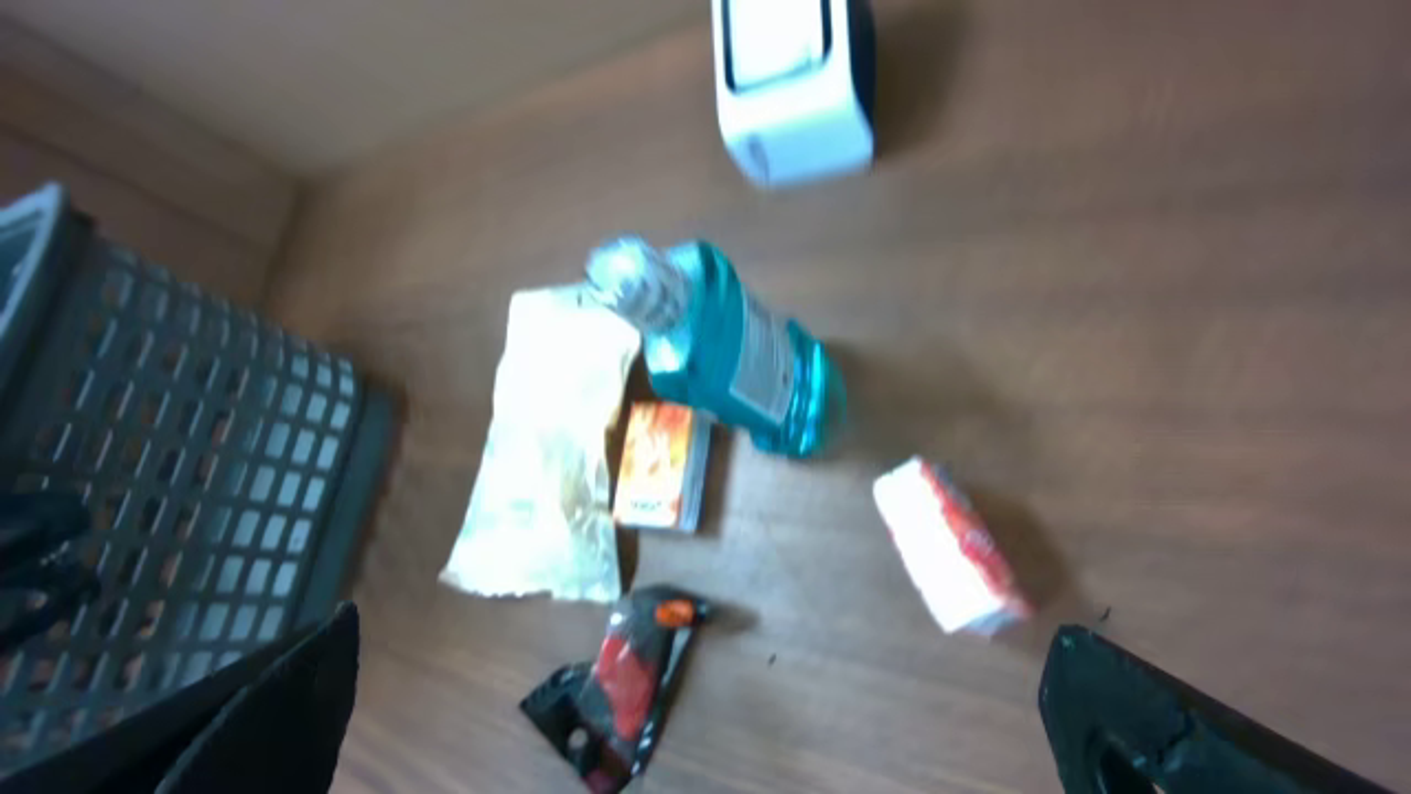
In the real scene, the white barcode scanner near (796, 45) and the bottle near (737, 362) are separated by 21.2 cm, point to point.
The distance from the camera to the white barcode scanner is 41.5 cm.
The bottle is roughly 6.2 cm across.
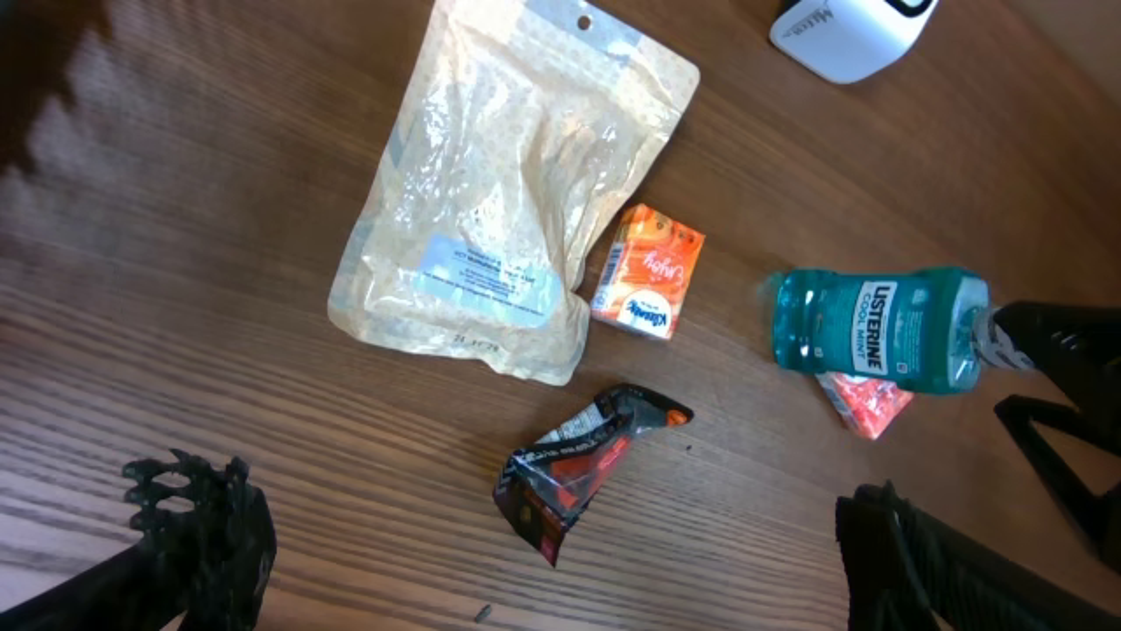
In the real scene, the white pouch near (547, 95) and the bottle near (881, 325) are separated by 24.3 cm, point to point.
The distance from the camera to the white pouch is 32.1 cm.
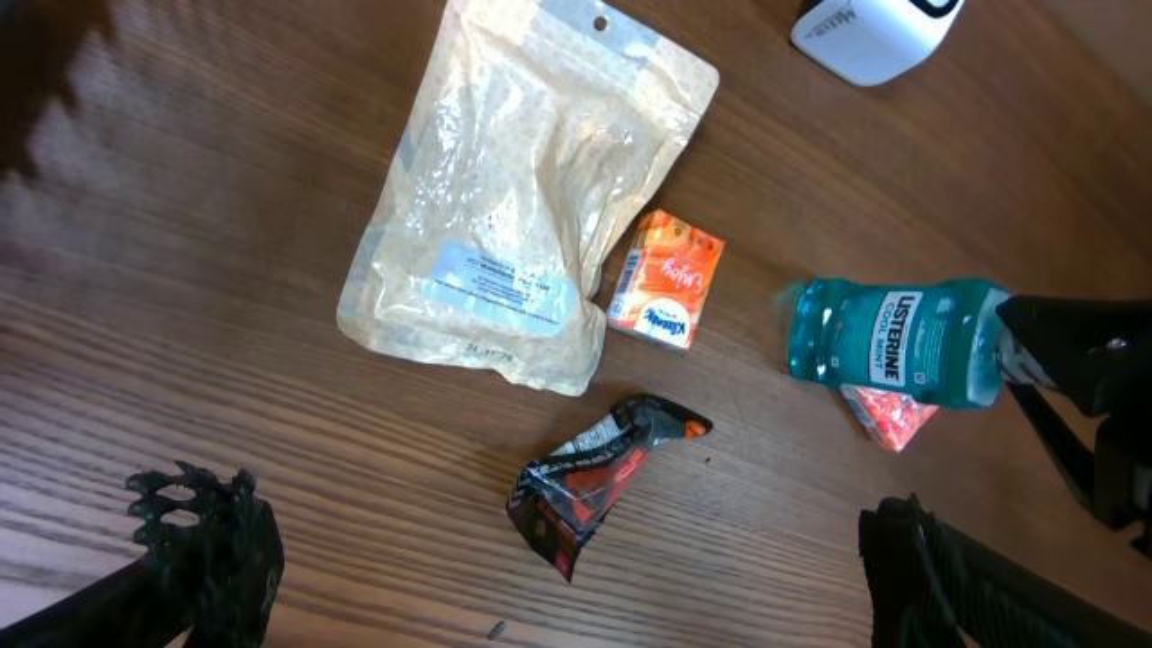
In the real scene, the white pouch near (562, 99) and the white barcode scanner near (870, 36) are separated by 22.5 cm, point to point.
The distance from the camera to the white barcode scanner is 38.6 cm.
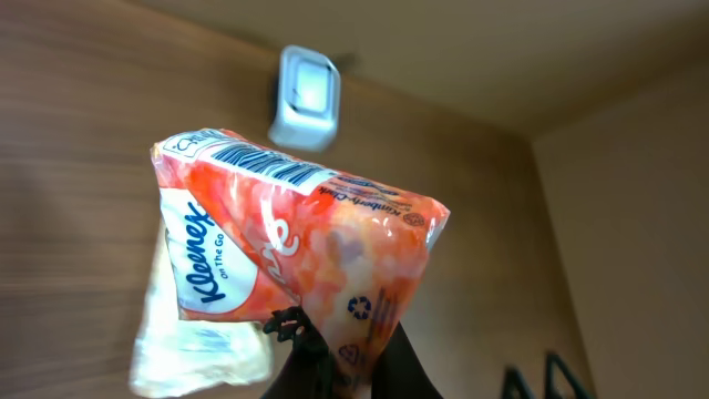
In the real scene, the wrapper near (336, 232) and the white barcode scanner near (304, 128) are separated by 47.3 cm, point to point.
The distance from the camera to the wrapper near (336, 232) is 6.8 cm.
